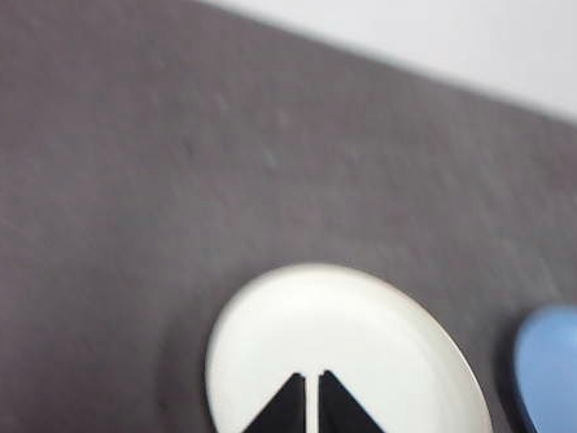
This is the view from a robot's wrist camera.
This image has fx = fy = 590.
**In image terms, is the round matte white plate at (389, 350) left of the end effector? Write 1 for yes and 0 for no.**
0

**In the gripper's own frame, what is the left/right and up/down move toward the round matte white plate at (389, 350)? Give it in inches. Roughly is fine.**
Right 2 in, down 6 in

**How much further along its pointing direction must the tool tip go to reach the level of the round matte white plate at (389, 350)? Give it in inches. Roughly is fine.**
Approx. 11 in

